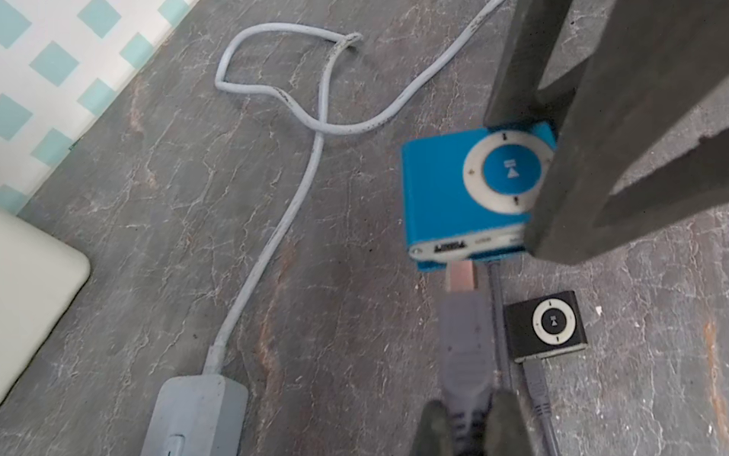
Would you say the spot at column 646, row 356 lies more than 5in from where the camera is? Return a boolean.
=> true
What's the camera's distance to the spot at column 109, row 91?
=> about 58.2cm
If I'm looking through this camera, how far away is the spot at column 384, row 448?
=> about 30.0cm
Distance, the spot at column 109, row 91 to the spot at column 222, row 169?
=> about 22.4cm
